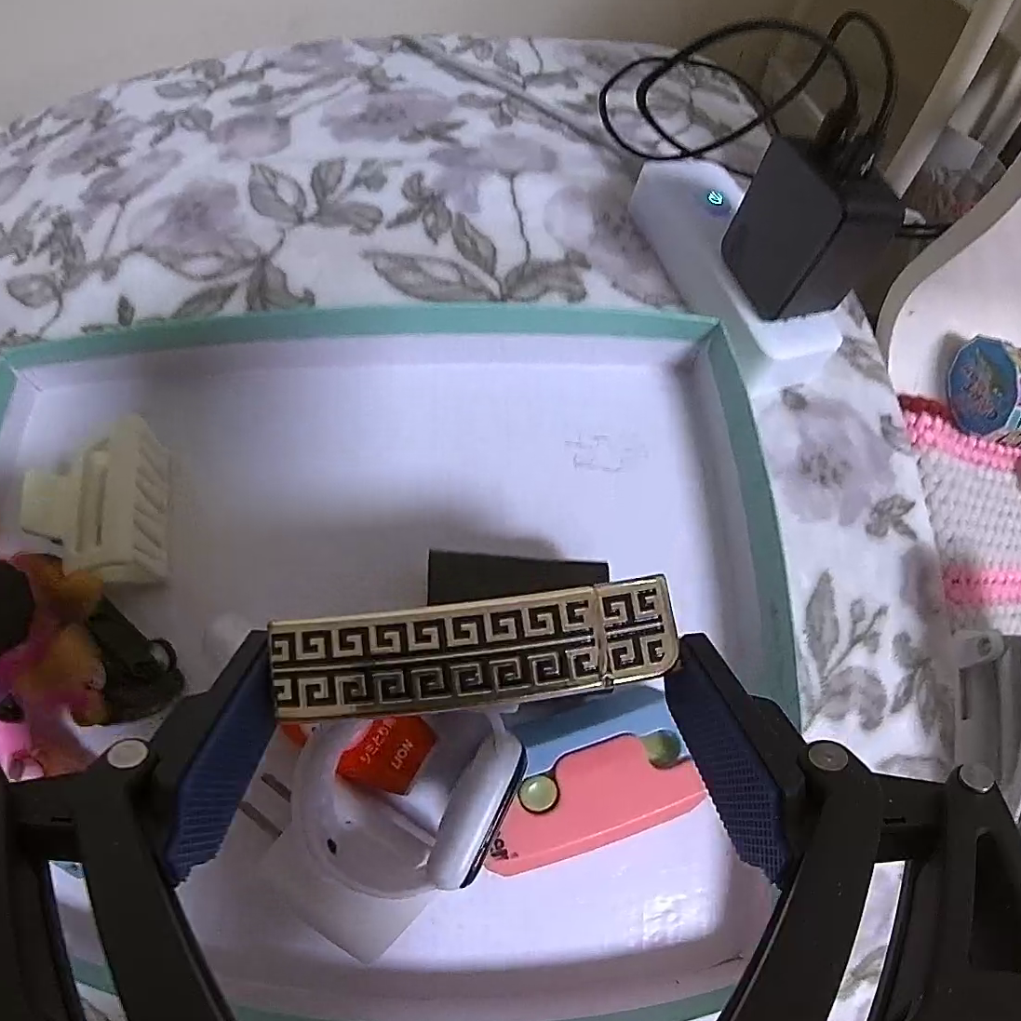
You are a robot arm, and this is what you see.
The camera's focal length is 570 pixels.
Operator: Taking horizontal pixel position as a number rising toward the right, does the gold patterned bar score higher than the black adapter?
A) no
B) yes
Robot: A) no
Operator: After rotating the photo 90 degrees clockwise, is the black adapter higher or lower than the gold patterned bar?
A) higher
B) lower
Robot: B) lower
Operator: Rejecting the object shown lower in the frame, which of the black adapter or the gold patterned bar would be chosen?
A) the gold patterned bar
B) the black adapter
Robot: B) the black adapter
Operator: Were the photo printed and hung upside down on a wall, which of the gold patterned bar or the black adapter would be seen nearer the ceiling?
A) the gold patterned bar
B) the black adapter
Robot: A) the gold patterned bar
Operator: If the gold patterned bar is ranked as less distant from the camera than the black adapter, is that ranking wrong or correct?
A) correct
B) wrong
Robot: A) correct
